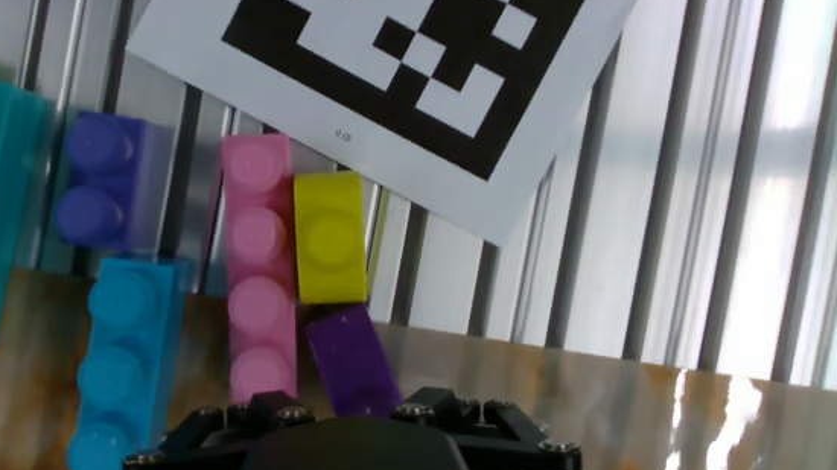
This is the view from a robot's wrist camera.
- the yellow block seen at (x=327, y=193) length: 5.9 centimeters
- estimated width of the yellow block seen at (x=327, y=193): 2.9 centimeters
